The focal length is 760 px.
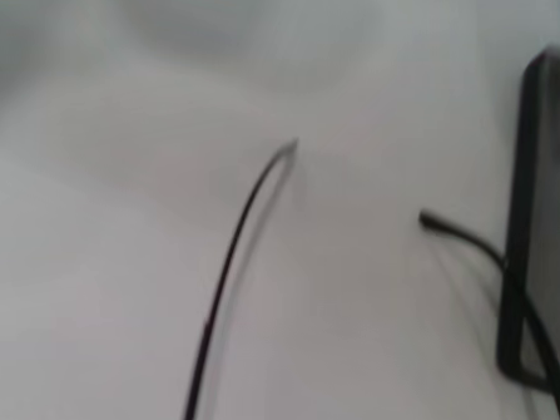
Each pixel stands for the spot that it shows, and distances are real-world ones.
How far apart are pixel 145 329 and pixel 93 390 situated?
2.8 cm

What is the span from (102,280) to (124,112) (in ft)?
0.224

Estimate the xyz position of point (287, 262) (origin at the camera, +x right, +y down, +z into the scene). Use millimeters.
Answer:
(3, 21, 300)

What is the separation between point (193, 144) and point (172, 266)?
0.051 metres

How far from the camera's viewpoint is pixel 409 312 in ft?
1.024

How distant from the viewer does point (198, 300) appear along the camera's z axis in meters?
0.284

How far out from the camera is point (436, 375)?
308mm

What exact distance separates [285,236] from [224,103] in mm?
61

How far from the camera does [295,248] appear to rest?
30.3 centimetres

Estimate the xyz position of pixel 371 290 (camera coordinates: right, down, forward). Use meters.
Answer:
(0.037, 0.033, 0.310)

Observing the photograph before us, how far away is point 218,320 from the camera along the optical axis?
0.929ft

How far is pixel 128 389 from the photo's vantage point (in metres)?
0.265

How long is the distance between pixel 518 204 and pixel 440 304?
6.2 centimetres

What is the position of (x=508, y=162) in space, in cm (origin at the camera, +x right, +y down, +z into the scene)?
(10.3, -2.2, 35.2)

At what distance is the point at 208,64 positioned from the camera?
31.6cm

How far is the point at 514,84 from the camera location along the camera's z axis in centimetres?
36.8

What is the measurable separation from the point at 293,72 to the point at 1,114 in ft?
0.398

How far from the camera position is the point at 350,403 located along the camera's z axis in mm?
291
